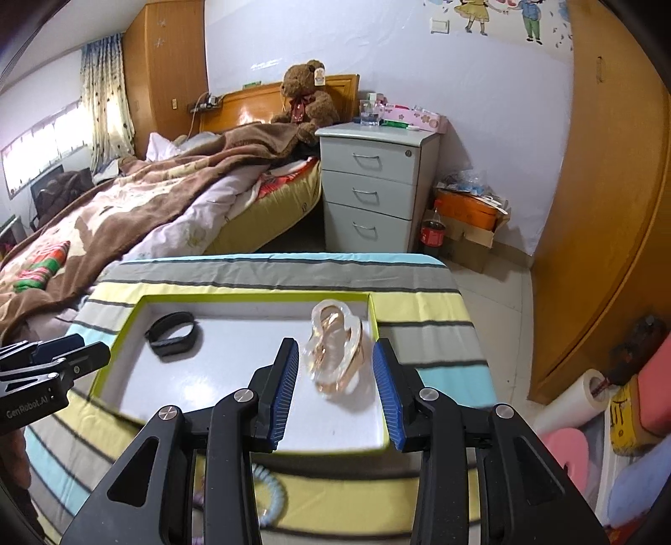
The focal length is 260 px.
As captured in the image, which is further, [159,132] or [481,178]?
[159,132]

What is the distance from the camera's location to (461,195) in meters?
0.98

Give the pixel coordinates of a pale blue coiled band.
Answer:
(273, 495)

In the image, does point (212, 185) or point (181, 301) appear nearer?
point (181, 301)

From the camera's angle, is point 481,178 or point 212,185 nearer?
point 212,185

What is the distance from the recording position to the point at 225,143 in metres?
1.06

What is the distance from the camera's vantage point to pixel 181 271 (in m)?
0.34

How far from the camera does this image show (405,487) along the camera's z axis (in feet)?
0.47

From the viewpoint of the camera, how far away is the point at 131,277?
33.9 centimetres

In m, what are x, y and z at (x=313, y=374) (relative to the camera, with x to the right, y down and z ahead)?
(-0.015, 0.069, 0.184)

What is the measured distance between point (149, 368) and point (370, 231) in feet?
3.06

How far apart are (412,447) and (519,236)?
1.41 meters

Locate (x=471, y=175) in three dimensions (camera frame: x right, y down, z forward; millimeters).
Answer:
(640, -497, 1006)

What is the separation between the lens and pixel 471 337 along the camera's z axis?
24.4 cm

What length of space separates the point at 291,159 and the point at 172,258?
80.3cm

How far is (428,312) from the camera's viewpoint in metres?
0.28

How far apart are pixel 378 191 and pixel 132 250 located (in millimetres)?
822

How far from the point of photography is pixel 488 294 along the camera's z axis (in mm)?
981
